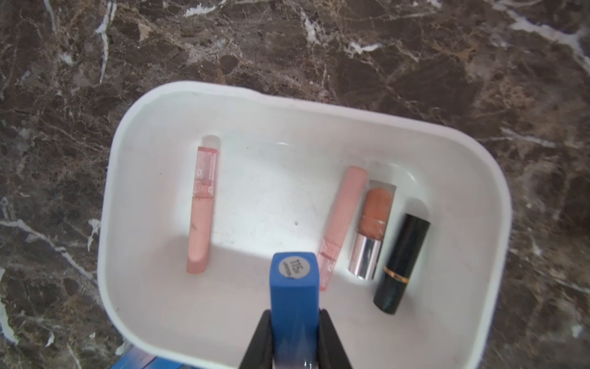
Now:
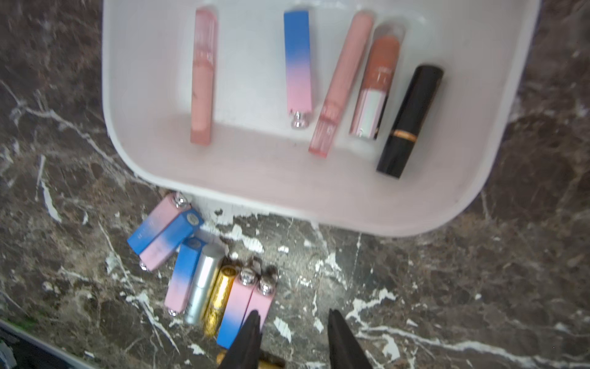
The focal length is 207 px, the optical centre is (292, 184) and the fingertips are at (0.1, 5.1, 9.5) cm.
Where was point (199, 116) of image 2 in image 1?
[197, 247]
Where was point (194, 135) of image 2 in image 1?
[190, 265]
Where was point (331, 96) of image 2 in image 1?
[330, 237]
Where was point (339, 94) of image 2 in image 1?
[337, 236]
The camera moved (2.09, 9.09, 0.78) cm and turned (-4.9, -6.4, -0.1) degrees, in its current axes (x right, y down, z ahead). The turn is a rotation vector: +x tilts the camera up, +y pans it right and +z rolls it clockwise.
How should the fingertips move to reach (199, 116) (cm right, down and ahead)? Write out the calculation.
In image 1: (197, 247)
Lens distortion: small, but non-square pixels can throw off triangulation
Estimated depth ~ 18.6 cm
Right of the camera ~ -8.4 cm
Down from the camera ~ -5.7 cm
From the fingertips = (right, down, depth) - fingertips = (-8.4, -5.7, 18.6) - (0.1, 5.1, 9.5) = (-8.5, -10.8, 9.1) cm
Would closing now pinch that exact spot? no
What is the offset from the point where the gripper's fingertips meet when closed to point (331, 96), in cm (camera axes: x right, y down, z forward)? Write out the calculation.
In image 1: (330, 237)
Lens distortion: small, but non-square pixels can throw off triangulation
Estimated depth ~ 16.4 cm
Right of the camera ~ 3.1 cm
Down from the camera ~ -6.5 cm
From the fingertips = (right, down, depth) - fingertips = (3.1, -6.5, 16.4) - (0.1, 5.1, 9.5) = (3.0, -11.6, 6.9) cm
Would closing now pinch that exact spot? no
